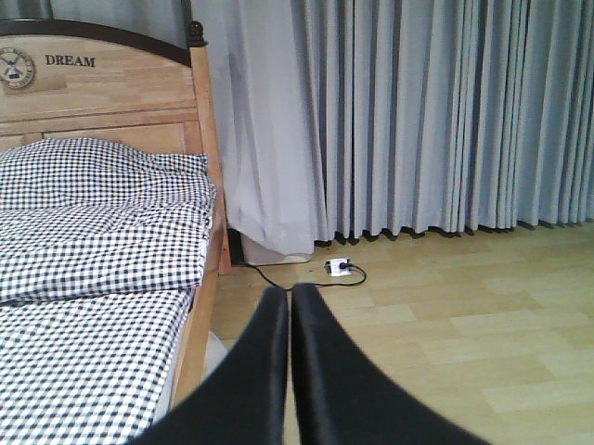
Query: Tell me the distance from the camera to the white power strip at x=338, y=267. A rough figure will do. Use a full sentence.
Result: The distance from the camera to the white power strip at x=338, y=267 is 7 feet.
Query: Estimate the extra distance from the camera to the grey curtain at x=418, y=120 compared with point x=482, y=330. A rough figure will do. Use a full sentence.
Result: The grey curtain at x=418, y=120 is more remote from the camera than point x=482, y=330 by 2 feet.
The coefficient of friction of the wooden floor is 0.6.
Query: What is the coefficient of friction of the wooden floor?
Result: 0.6
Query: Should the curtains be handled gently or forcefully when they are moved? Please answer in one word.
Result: Gently
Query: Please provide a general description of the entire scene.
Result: The photograph shows a room with a pale wooden floor and long, light grey curtains along the far side. On the left is a bed with a wooden headboard and black-and-white checked bedding. A small white electrical item with a dark cable lies on the floor near the curtains, and a dark, blurred shape occupies the lower foreground.
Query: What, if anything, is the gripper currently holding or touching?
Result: Nothing visible
